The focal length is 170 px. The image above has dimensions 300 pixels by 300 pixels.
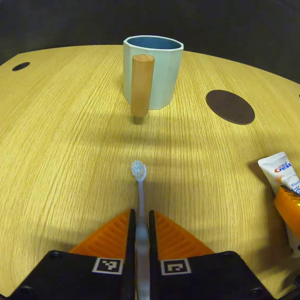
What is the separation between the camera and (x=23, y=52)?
14.40 inches

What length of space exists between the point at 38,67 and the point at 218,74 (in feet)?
1.482

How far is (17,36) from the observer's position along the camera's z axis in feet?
0.975

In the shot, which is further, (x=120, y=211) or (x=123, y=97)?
(x=123, y=97)

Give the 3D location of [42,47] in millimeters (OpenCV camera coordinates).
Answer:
(-338, -367, 369)

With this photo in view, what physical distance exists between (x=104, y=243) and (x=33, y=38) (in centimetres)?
61.4

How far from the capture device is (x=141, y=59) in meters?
0.143

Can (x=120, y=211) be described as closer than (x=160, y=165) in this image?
Yes

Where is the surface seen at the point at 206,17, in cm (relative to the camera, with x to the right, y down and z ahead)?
(15.1, -36.7, 28.3)

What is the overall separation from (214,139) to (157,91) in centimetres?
11.0

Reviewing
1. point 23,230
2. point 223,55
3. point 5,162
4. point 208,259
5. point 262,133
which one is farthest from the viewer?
point 223,55

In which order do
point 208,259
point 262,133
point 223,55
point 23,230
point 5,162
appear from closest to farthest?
point 208,259 → point 23,230 → point 5,162 → point 262,133 → point 223,55

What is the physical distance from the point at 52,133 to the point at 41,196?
99mm

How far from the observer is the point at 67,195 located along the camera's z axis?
159mm

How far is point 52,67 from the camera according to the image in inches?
12.31

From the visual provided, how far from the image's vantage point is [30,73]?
0.971 feet

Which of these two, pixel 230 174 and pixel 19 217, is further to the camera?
pixel 230 174

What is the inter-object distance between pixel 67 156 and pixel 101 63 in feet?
0.876

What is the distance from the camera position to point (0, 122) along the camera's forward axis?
20.8cm

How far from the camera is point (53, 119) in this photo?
0.724ft

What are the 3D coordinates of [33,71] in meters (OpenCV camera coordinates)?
(-0.283, -0.216, 0.303)

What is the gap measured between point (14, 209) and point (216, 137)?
0.925 ft

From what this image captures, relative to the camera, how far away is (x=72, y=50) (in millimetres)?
366
